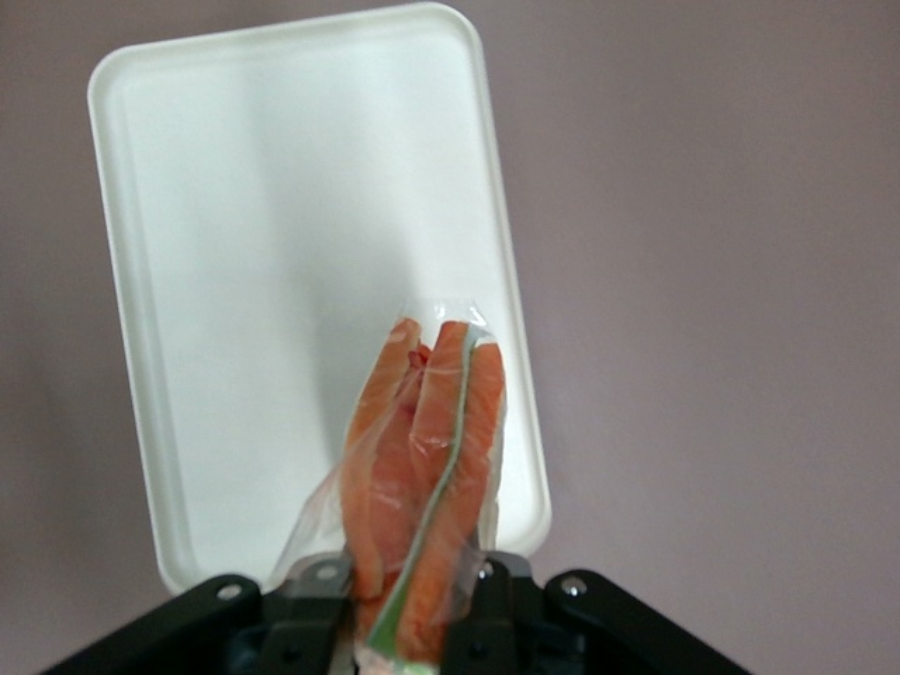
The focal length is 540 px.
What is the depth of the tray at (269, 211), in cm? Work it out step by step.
Real span ≈ 27.5 cm
Edge pixels: (123, 331), (516, 272)
Span in the image = √((516 − 123)² + (331 − 272)²) = 397 px
Distance from the camera = focal length × real span / span in the image = 540 × 27.5 / 397 = 37.4 cm
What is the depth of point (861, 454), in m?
0.383
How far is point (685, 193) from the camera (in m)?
0.379
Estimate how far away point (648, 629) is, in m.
0.090
